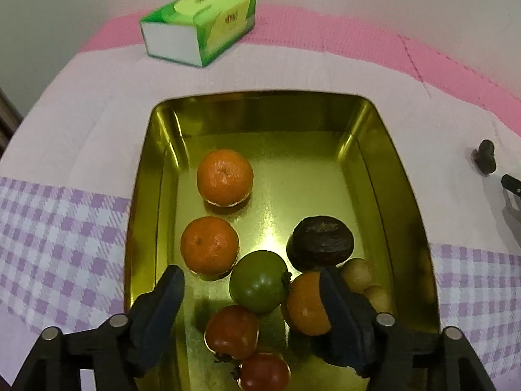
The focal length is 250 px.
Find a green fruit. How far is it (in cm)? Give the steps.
Pixel: (259, 283)
Opposite edges: (246, 308), (274, 253)
Size in pixels = sqrt((274 - 246)**2 + (308 - 253)**2) = 62 px
Actual size ~ 3.6 cm
Distance = focal length * actual size / size in pixels = 250 * 3.6 / 62 = 14.5 cm
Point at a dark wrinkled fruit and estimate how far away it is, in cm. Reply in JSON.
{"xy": [320, 240], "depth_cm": 15.1}
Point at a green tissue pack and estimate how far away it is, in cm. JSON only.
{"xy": [191, 31], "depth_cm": 22.2}
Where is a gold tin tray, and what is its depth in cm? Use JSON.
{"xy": [320, 153], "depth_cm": 21.0}
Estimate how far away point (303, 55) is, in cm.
28.0
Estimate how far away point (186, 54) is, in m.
0.25
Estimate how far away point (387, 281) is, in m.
0.17
